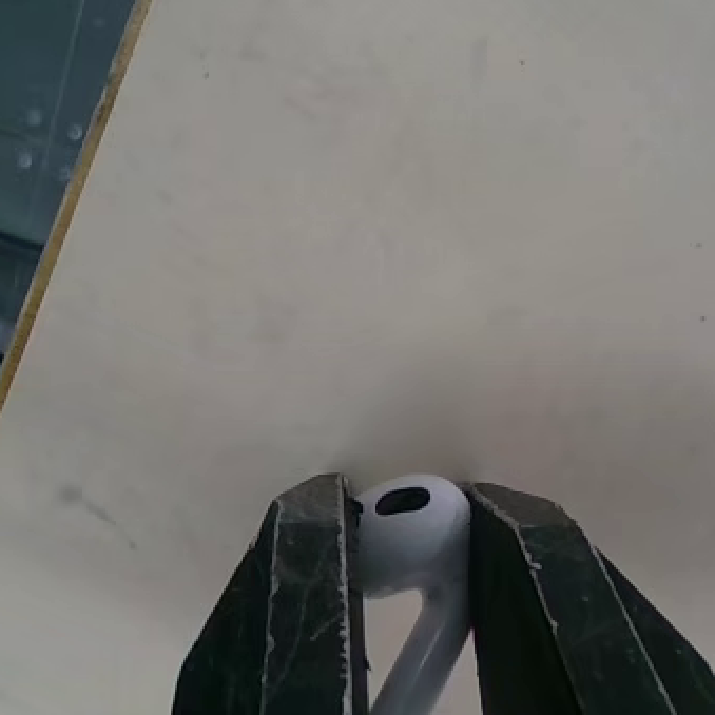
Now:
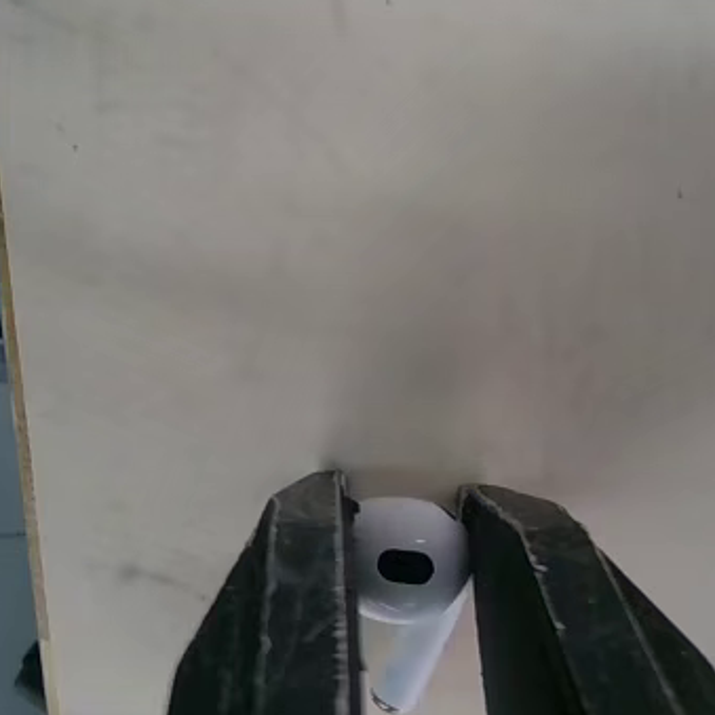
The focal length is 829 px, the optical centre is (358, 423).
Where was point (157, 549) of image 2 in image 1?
[109, 480]
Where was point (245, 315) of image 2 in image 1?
[293, 280]
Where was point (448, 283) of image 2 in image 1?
[485, 317]
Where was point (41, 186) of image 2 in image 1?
[160, 96]
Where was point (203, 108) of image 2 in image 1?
[333, 87]
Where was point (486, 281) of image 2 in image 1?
[518, 327]
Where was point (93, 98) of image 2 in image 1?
[242, 41]
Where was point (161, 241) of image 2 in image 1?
[246, 185]
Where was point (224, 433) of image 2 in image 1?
[226, 385]
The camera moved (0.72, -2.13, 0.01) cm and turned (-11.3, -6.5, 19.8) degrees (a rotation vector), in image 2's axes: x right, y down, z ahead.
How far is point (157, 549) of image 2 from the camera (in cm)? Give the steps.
In image 1: (109, 480)
Lens distortion: small
Corrected for the turn = (109, 480) rotated by (11.3, 6.5, -19.8) degrees = (213, 383)
Disparity in y = 383 - 549 = -166 px
Pixels from centre = 383 - 423 = -40 px
Depth = (focal length · move down - pixels from centre · move ahead) / disparity = (829 · (-2.13) - (-40) · 0.01) / (-166) = (-1765.77 - (-0.4)) / (-166) = -1765.37 / (-166) = 10.6 cm
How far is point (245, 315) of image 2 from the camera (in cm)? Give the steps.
In image 1: (293, 280)
Lens distortion: small
Corrected for the turn = (293, 280) rotated by (11.3, 6.5, -19.8) degrees = (309, 124)
Disparity in y = 124 - 315 = -191 px
Pixels from centre = 124 - 423 = -299 px
Depth = (focal length · move down - pixels from centre · move ahead) / disparity = (829 · (-2.13) - (-299) · 0.01) / (-191) = (-1765.77 - (-2.99)) / (-191) = -1762.78 / (-191) = 9.2 cm
